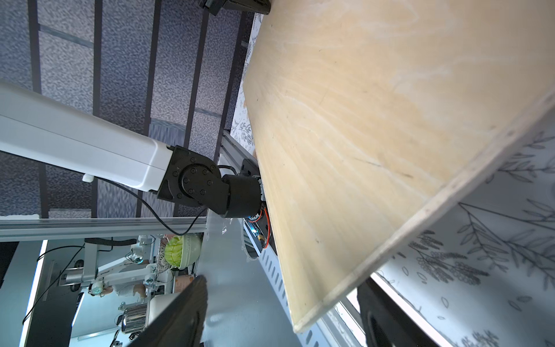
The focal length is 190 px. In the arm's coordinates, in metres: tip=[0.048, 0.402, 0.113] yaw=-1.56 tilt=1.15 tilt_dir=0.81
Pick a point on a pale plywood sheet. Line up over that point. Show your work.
Pale plywood sheet: pixel (394, 94)
Where the gripper would land: (393, 265)
Error right in the image ≈ 0.054 m
Error up in the image ≈ 0.074 m
Image right, in the arm's axes = (cos(yaw), sin(yaw)) = (cos(-1.56), sin(-1.56)) = (0.011, -1.000)
Image up, in the arm's axes = (-sin(yaw), cos(yaw)) = (1.000, 0.011)
Move = error right · image right + error up · image up = 0.054 · (0.011, -1.000) + 0.074 · (1.000, 0.011) = (0.075, -0.053) m
Goal = tip + move = (0.048, 0.402) + (0.075, -0.053) = (0.123, 0.349) m
Length of the move = √(0.075² + (-0.053)²) = 0.092 m
Lined up before moving (within 0.02 m)? 0.092 ≥ 0.02, so no
